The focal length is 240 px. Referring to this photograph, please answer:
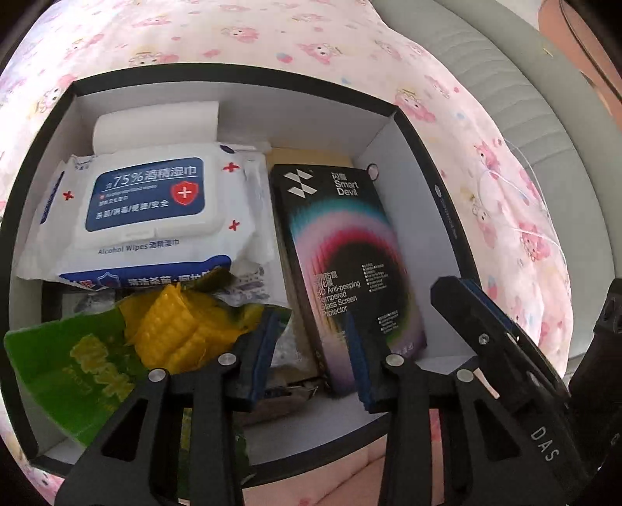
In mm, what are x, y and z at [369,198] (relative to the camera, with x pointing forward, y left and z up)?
(198, -52, 48)

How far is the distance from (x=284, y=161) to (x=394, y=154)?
0.339 feet

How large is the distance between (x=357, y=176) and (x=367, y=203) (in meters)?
0.028

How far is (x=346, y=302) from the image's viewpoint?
15.8 cm

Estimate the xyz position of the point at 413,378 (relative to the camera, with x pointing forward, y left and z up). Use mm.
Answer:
(65, -34, -40)

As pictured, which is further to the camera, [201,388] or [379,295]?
[379,295]

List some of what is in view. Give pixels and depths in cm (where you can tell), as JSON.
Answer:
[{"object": "black box", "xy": [233, 74], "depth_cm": 12.8}, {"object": "alcohol wipes", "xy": [147, 210], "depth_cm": 9.7}, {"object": "paper roll", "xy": [155, 124], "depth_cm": 11.5}, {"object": "green corn packet", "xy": [78, 362]}]

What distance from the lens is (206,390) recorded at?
60 millimetres

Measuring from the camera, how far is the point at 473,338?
8.6 centimetres

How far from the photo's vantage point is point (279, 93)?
0.154 m

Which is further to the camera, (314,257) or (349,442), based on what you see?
(314,257)

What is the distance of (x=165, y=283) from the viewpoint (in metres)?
0.092

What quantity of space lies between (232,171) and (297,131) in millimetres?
105

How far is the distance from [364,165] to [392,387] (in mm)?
226

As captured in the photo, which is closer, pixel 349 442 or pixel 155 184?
pixel 349 442

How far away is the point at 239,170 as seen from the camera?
4.98 inches

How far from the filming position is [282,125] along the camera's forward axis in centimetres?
18.6

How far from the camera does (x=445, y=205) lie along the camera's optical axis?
0.161 meters
